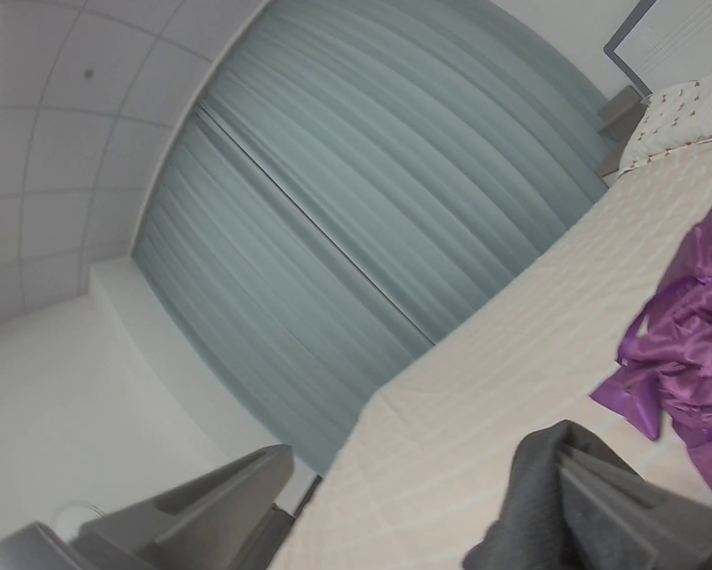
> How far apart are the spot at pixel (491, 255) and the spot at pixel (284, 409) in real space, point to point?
About 1.87 m
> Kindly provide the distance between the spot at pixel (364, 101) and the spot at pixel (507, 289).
About 1.28 m
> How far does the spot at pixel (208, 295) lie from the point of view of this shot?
About 2.08 m
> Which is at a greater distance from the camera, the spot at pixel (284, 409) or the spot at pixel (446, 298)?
The spot at pixel (284, 409)
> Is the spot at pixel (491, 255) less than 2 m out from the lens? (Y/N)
Y
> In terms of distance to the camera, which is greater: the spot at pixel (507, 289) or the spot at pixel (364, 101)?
The spot at pixel (364, 101)
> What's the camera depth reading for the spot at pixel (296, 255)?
About 1.71 m
